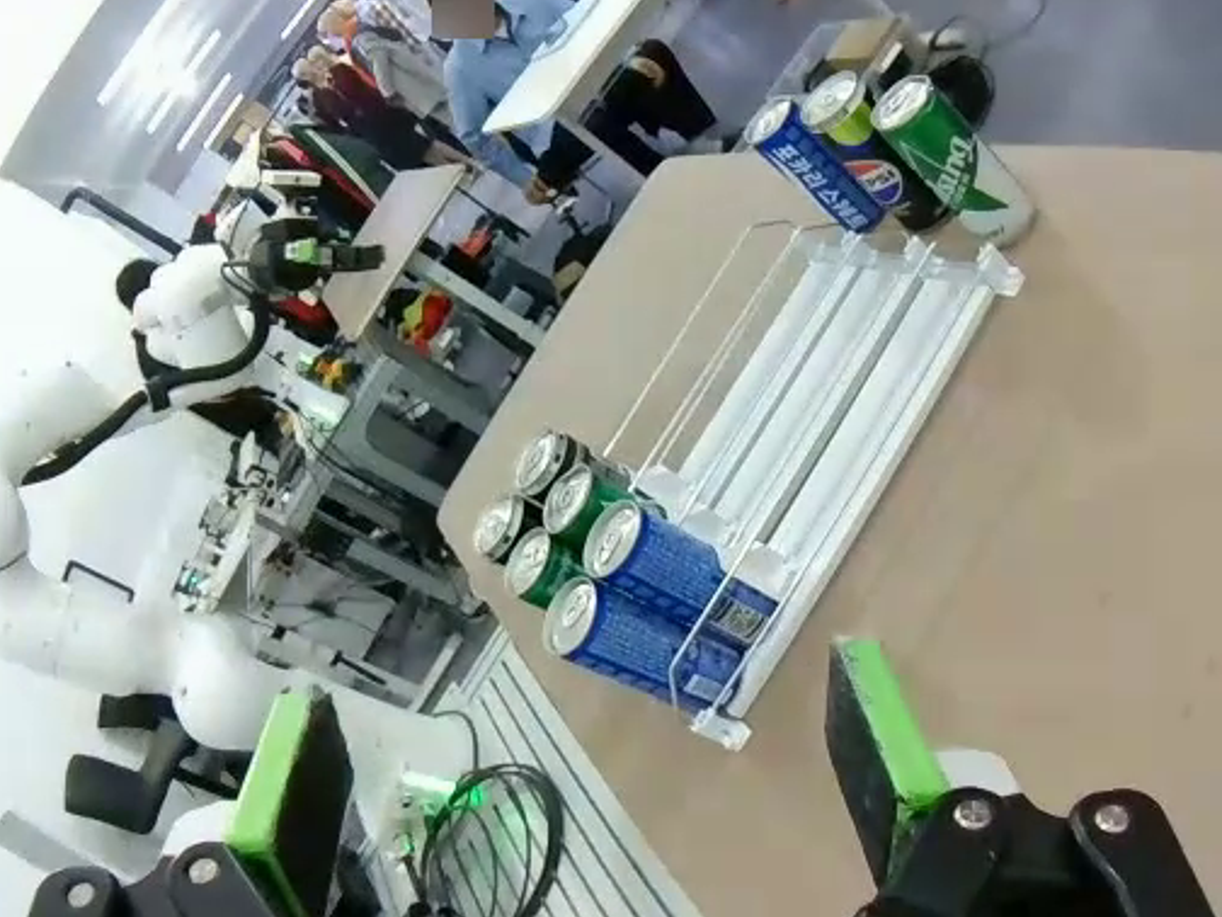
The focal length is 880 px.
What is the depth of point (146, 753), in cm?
301.1
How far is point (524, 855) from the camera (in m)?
0.89
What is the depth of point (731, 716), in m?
0.57
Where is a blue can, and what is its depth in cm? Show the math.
Position in the image: (602, 629)
Edge pixels: (621, 681), (654, 614)
Apparent span = sqrt((654 - 621)^2 + (681 - 614)^2) = 75 px
Physical span ≈ 4.7 cm
Distance from the camera = focal length * physical span / apparent span = 880 * 4.7 / 75 = 55.1 cm
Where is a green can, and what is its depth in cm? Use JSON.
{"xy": [924, 129], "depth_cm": 53.6}
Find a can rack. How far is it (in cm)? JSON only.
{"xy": [784, 471], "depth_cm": 65.5}
